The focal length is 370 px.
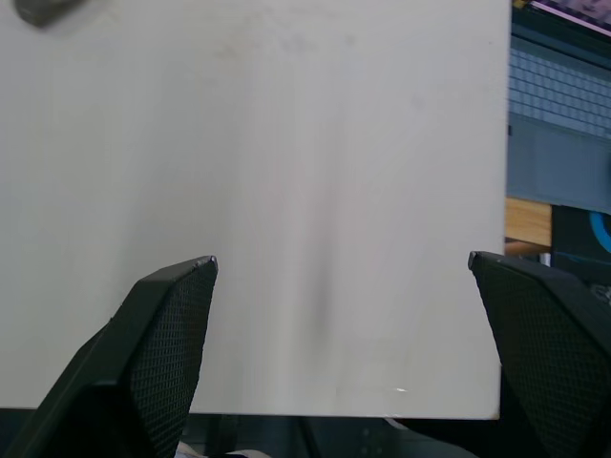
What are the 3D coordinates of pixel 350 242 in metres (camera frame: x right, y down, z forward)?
(0.025, 0.008, 0.217)

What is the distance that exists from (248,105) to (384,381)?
0.573ft

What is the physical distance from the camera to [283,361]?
0.638 feet

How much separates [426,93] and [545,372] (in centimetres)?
22.3

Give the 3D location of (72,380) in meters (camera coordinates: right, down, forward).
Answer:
(-0.037, 0.024, 0.058)

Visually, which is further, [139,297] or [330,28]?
[330,28]

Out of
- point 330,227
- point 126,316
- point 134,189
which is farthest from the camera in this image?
point 330,227

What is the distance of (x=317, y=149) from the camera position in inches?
8.68

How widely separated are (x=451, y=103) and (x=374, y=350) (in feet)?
0.577

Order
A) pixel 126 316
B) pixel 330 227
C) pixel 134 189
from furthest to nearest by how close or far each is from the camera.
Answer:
1. pixel 330 227
2. pixel 134 189
3. pixel 126 316

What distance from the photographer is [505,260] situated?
3.48 inches

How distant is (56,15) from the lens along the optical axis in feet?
0.596

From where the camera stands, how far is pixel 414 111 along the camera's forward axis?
0.248 meters

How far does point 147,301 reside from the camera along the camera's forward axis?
69 mm

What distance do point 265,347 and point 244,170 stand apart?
0.312 feet

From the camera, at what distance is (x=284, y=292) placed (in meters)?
0.200

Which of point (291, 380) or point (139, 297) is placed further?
point (291, 380)

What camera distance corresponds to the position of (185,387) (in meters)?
0.078

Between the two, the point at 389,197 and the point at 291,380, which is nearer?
the point at 291,380

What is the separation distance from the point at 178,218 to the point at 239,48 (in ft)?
0.350

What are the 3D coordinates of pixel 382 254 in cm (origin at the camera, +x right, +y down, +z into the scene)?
(4.5, 1.5, 22.2)

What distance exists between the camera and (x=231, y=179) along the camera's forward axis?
0.200 meters

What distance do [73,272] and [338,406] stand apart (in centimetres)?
14.9
